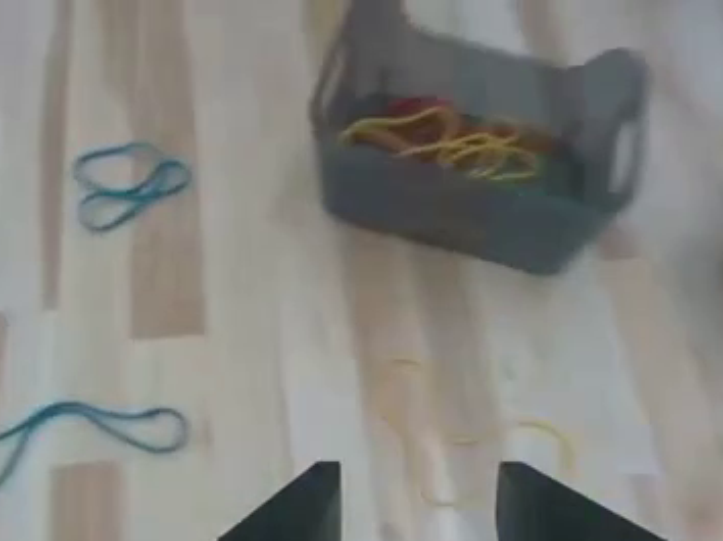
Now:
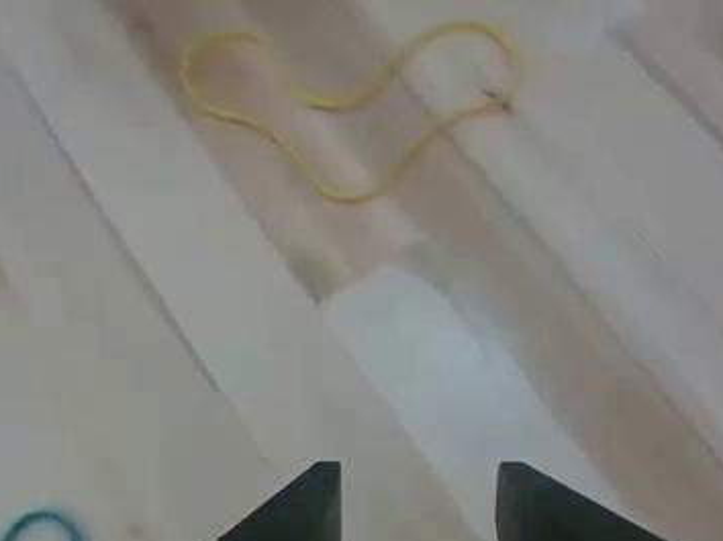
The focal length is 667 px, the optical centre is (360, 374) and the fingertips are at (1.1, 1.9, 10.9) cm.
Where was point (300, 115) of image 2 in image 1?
[429, 436]
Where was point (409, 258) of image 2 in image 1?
out of view
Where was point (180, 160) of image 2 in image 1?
[346, 428]
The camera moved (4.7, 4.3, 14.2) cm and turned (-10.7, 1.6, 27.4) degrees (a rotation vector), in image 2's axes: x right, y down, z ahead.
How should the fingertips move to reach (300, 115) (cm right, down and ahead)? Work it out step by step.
Same point in image 1: (429, 436)
Lens distortion: small
Corrected for the turn = (429, 436) rotated by (10.7, -1.6, -27.4) degrees = (403, 281)
Shift in y = 281 - 115 = 166 px
Pixels from centre = 281 - 374 = -93 px
Depth = (focal length * move down - pixels from centre * move ahead) / shift = (667 * 4.3 - (-93) * 14.2) / 166 = (2868.1 - (-1320.6)) / 166 = 4188.7 / 166 = 25.2 cm
Right of the camera = (x - centre x) * depth / focal length = (300 - 360) * 25.2 / 667 = -2.3 cm
Down from the camera = (y - centre y) * depth / focal length = (115 - 374) * 25.2 / 667 = -9.8 cm
Offset = (right, down, depth) - fingertips = (-2.3, -9.8, 25.2) - (1.1, 1.9, 10.9) = (-3.4, -11.7, 14.3) cm
If I closed now, would that point be between the fingertips? no
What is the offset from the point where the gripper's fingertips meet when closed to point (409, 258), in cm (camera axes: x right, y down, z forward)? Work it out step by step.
Same point in image 1: out of view, so can't triangulate
Estimated depth ~ 23.9 cm
Right of the camera = (x - centre x) * depth / focal length = (409 - 360) * 23.9 / 667 = 1.8 cm
Down from the camera = (y - centre y) * depth / focal length = (258 - 374) * 23.9 / 667 = -4.2 cm
Offset = (right, down, depth) - fingertips = (1.8, -4.2, 23.9) - (1.1, 1.9, 10.9) = (0.7, -6.1, 13.0) cm
If I closed now, would that point be between the fingertips? no
